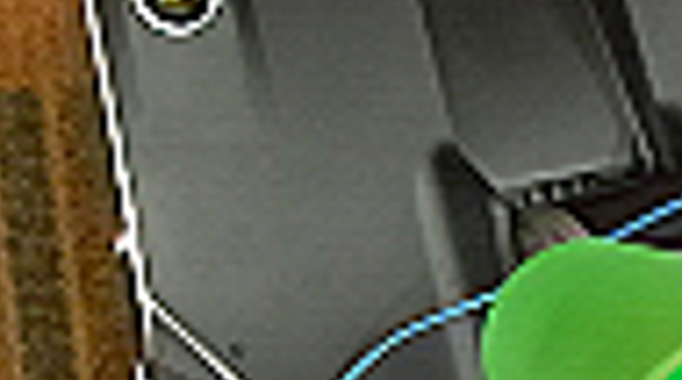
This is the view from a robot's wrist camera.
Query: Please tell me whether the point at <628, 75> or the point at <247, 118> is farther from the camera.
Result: The point at <628, 75>.
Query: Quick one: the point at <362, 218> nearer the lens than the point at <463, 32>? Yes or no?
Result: Yes.
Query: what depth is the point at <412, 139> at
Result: ~44.5 cm.
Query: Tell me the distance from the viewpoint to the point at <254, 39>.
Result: ~43.7 cm.
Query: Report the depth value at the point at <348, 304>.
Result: ~42.2 cm.
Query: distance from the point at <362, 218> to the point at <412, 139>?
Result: ~6.5 cm.
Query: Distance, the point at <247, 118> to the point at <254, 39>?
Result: ~5.4 cm.
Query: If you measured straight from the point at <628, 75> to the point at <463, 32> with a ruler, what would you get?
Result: ~15.2 cm.
